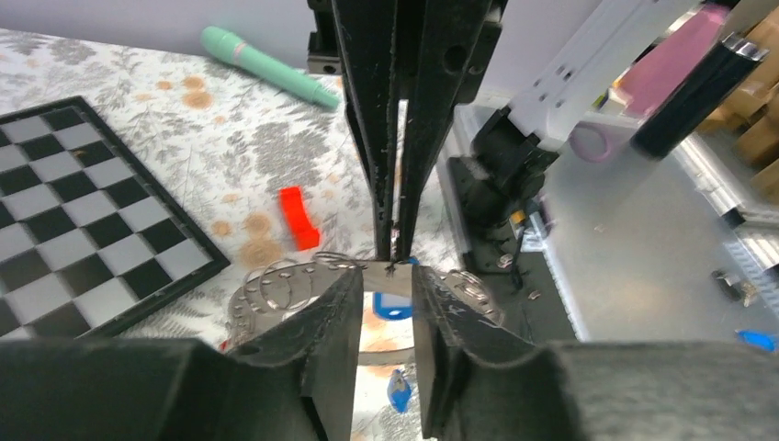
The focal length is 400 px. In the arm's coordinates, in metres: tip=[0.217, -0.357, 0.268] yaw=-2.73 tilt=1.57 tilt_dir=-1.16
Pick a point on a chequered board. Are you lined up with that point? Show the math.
Chequered board: at (107, 252)
Going straight down, the gripper lands at: (380, 290)
Error right in the image ≈ -0.232 m
Error up in the image ≈ 0.137 m
Image right, in the arm's axes = (cos(yaw), sin(yaw)) = (cos(-2.73), sin(-2.73)) = (-0.916, -0.400)
Image up, in the arm's axes = (-sin(yaw), cos(yaw)) = (0.400, -0.916)
Move = error right * image right + error up * image up = -0.232 * (-0.916, -0.400) + 0.137 * (0.400, -0.916) = (0.267, -0.033) m
Goal = tip + move = (0.217, -0.357) + (0.267, -0.033) = (0.484, -0.390) m
Distance to move = sqrt(0.267^2 + (-0.033)^2) = 0.269 m
Lined up (within 0.02 m)? 0.269 >= 0.02, so no
